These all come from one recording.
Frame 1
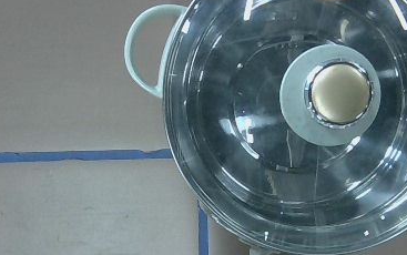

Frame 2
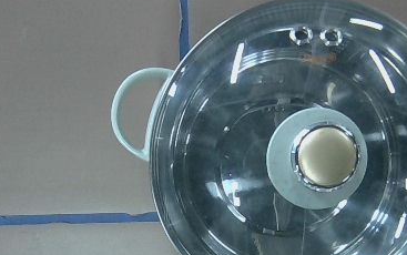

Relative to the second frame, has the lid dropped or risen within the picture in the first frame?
risen
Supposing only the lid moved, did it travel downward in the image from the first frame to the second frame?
yes
